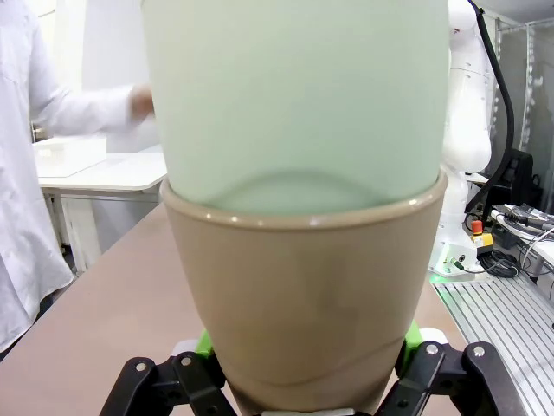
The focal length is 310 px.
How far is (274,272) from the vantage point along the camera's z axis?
66 millimetres

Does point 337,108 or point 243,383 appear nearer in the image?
point 337,108

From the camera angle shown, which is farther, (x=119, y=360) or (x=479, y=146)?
(x=479, y=146)

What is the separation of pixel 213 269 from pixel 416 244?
0.161 feet

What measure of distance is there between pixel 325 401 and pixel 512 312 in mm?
808

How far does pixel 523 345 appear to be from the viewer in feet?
1.623

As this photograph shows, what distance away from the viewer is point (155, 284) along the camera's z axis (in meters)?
0.468

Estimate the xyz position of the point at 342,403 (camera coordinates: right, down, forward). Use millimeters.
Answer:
(21, 63, 90)

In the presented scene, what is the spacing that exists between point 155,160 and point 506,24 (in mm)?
4434

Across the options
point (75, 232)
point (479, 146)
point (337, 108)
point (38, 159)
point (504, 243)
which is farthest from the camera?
point (75, 232)

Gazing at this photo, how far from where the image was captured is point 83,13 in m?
1.371

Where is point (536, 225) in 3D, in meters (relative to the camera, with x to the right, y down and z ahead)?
(0.933, 0.044, 0.859)

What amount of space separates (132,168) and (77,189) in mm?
274

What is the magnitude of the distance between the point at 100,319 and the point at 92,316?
16 millimetres

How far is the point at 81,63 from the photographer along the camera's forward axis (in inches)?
58.60

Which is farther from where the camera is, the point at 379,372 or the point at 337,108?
the point at 379,372

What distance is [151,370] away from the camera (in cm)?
8.8

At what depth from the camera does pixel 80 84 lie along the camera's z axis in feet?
5.030

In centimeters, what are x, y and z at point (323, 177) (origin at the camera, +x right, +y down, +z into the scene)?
(0.9, -0.7, 6.0)

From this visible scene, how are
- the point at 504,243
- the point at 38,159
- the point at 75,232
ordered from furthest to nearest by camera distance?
the point at 75,232, the point at 38,159, the point at 504,243

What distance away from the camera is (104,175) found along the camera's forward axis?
1101 mm

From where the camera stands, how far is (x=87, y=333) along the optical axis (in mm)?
345

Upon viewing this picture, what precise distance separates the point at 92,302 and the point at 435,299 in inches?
21.27
